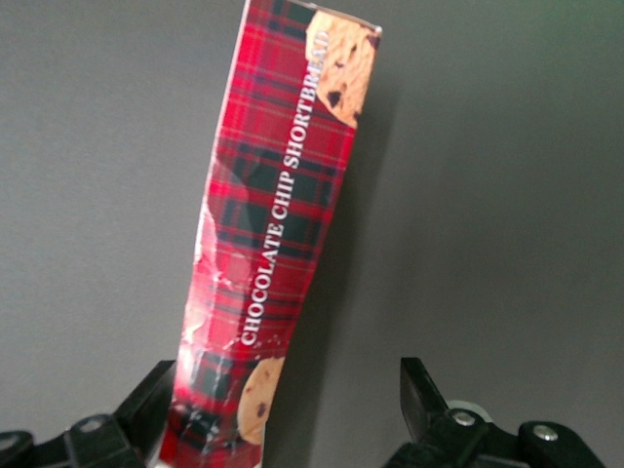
**Is pixel column 423, row 164 less than 9.3 cm away from where the picture was taken?**
No

**Is pixel column 479, row 185 less than 40 cm away from where the picture was taken?**
Yes

**Is pixel column 510, row 273 less than 10 cm away from where the picture was taken?**
No

**Is pixel column 516, row 121 less than 36 cm away from where the picture was taken?**
Yes

**Is pixel column 359, row 127 less than 30 cm away from where the picture was taken?**
Yes

